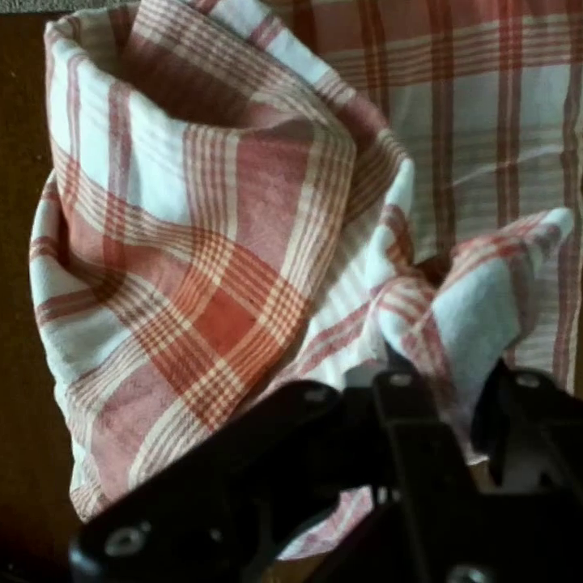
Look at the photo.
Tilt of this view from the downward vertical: 20 degrees
